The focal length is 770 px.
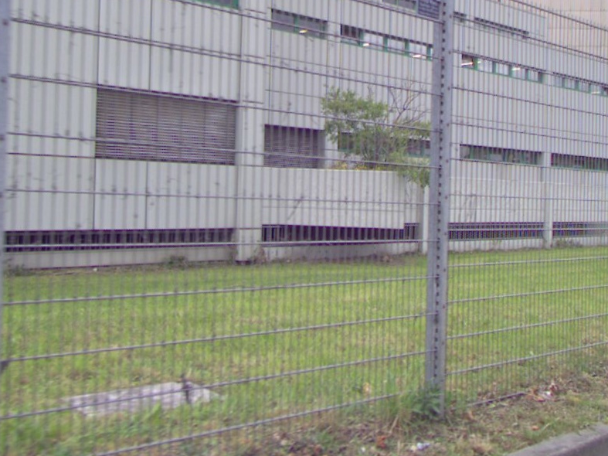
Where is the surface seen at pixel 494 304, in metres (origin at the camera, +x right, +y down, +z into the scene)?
(1.95, 0.74, 7.94)

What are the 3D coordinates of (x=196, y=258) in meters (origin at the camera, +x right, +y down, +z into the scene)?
(-2.77, 0.75, 19.80)

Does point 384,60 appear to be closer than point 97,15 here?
No

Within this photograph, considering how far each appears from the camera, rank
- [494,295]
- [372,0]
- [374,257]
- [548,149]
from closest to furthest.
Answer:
[372,0], [494,295], [374,257], [548,149]

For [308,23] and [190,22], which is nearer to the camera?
[308,23]

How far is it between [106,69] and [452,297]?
12021 millimetres

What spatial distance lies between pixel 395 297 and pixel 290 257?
45.0 feet

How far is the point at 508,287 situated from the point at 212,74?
11961 millimetres

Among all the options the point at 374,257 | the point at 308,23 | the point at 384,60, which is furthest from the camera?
the point at 384,60

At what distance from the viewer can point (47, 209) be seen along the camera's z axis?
1694 cm

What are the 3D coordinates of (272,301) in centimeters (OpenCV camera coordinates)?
(-32, 70, 767)

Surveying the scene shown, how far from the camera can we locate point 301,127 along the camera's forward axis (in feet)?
93.1

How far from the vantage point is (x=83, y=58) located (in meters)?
17.3

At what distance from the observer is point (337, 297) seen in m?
8.01

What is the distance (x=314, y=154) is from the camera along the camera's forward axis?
3.72 metres

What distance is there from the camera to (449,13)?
433 centimetres

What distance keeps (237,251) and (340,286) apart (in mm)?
10903

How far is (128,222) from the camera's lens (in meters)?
18.2

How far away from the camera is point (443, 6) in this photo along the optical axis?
169 inches

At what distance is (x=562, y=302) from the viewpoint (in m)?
8.12

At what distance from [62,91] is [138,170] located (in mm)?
2549

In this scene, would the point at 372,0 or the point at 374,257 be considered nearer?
the point at 372,0

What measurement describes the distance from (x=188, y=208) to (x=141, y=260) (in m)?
1.74
